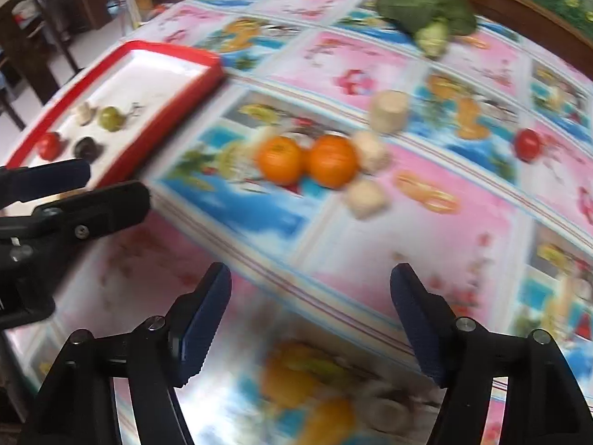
Q: What is the distance between the orange near [332, 157] and the beige chunk near [365, 197], measured point to point in centimetres? No need to be exact.
A: 3 cm
Q: will need to grip the orange near [332, 157], how wide is it
[centimetres] No need to be exact.
A: 3 cm
Q: Work out how far the beige chunk near [365, 197] is from the camera's viewpoint. [centimetres] No need to be exact.
A: 17 cm
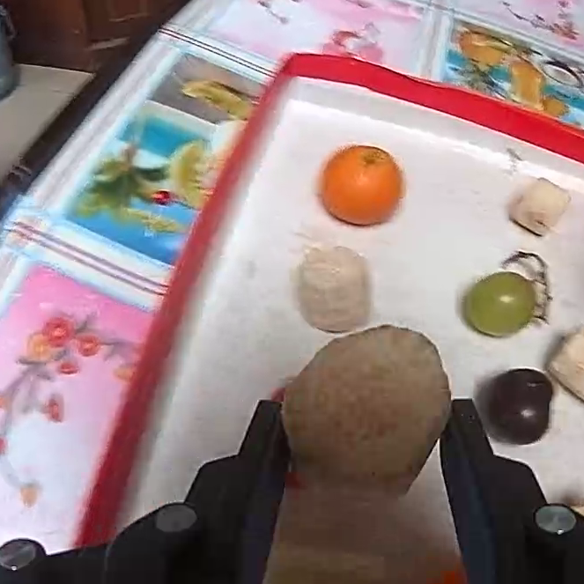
Q: What is the distance between the green grape near [499, 306] and the orange near [362, 183], measured point to point in centimetres? No need to be exact.
A: 7 cm
Q: Work out how far the green grape near [499, 306] is from the camera's viewpoint. [centimetres] No need to be exact.
A: 20 cm
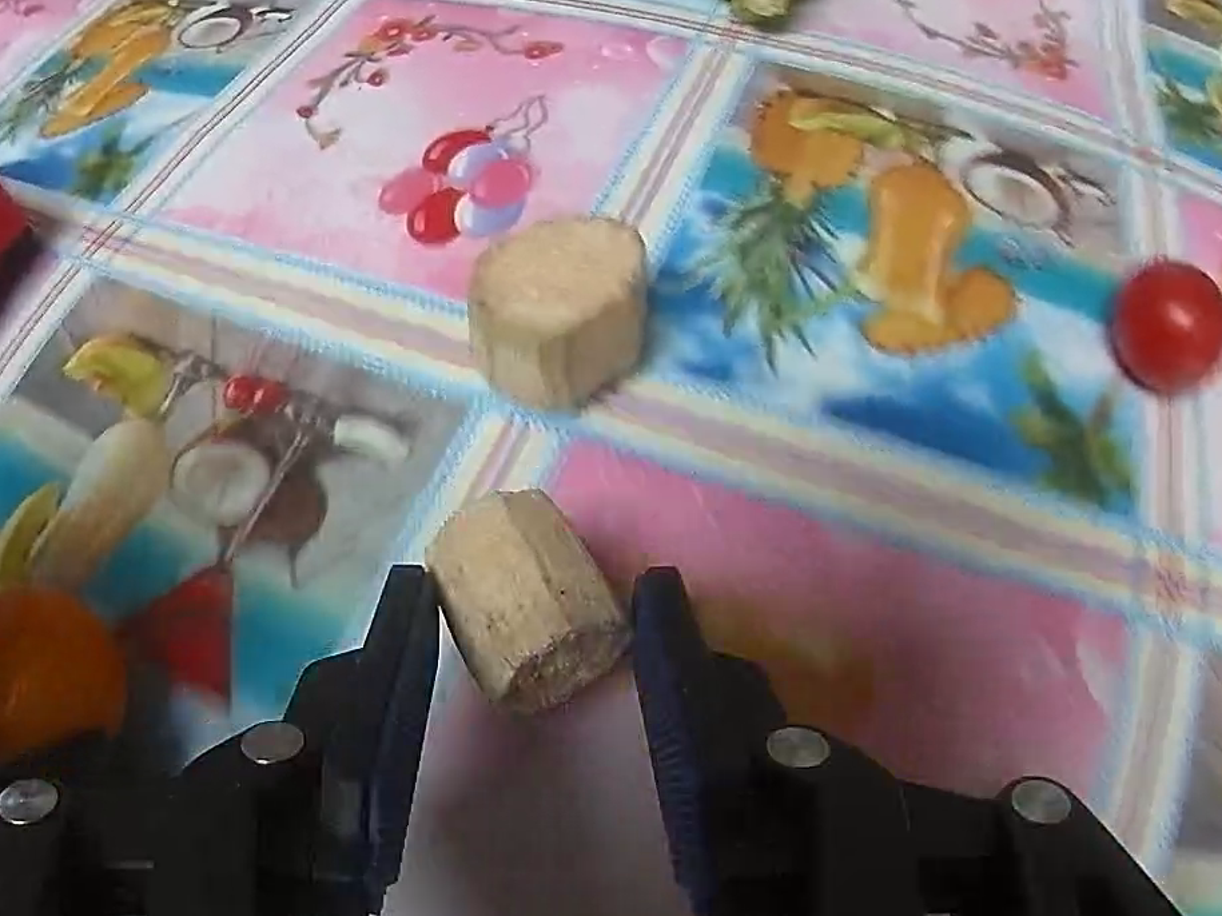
Q: What is the distance between the beige chunk near [528, 602] and the small red tomato near [1166, 313], measured point to point in centimetres? No need to be exact.
A: 15 cm
Q: Work out how far the beige chunk near [528, 602] is from the camera's viewpoint. [centimetres] No need to be exact.
A: 11 cm
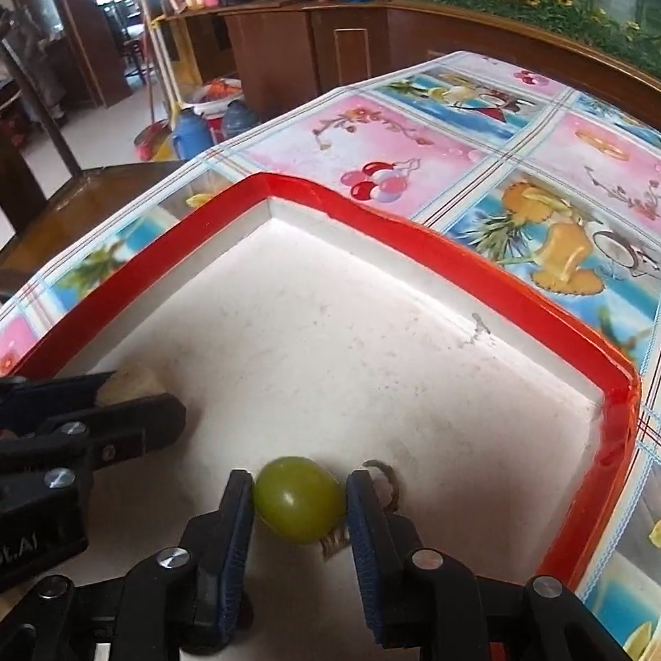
Q: Work out how far the green fruit near [299, 500] is from the camera's viewpoint. [centimetres] No need to be exact.
A: 11 cm
